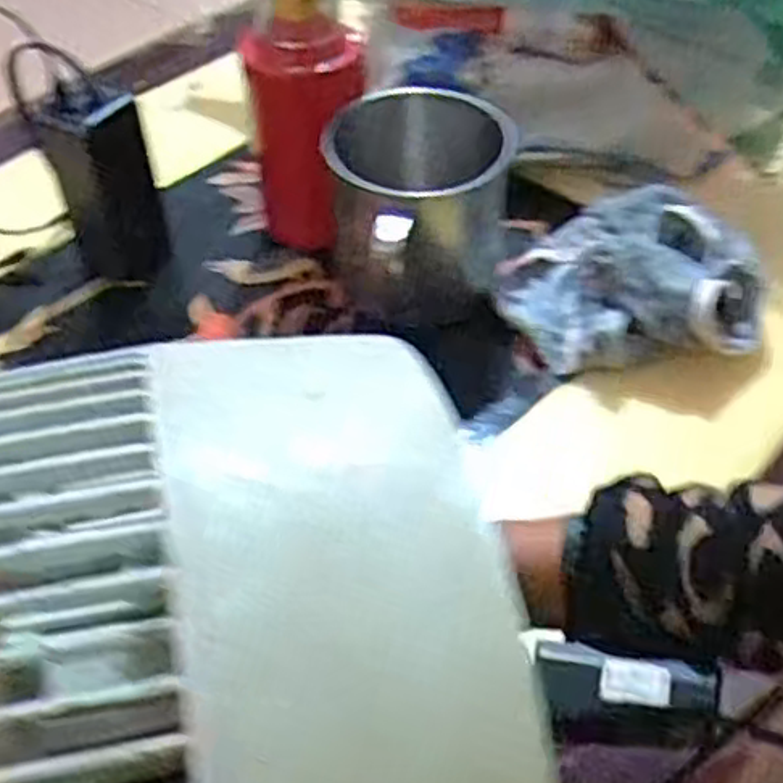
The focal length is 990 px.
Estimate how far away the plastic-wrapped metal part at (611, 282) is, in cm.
66.9
